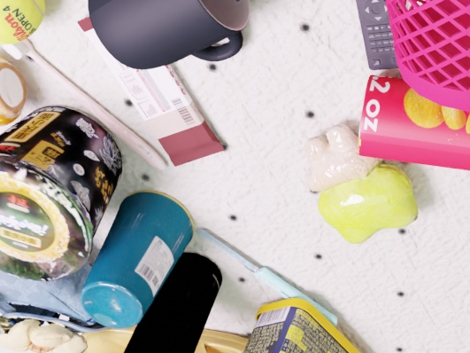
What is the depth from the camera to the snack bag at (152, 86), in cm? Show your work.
Opposite edges: (87, 16), (185, 163)
Physical span across the line of sight ≈ 15.4 cm
Span in pixels = √((185 − 87)² + (163 − 16)²) = 177 px
Focal length ≈ 810 px
Depth = focal length × physical span ÷ span in pixels = 810 × 15.4 ÷ 177 = 70.5 cm
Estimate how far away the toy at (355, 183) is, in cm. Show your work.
Opposite edges: (331, 126), (382, 230)
Physical span across the line of sight ≈ 10.3 cm
Span in pixels = √((382 − 331)² + (230 − 126)²) = 116 px
Depth = focal length × physical span ÷ span in pixels = 810 × 10.3 ÷ 116 = 71.9 cm
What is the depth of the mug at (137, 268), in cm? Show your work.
Opposite edges: (169, 196), (103, 326)
Physical span across the line of sight ≈ 13.7 cm
Span in pixels = √((169 − 103)² + (326 − 196)²) = 146 px
Depth = focal length × physical span ÷ span in pixels = 810 × 13.7 ÷ 146 = 76.0 cm
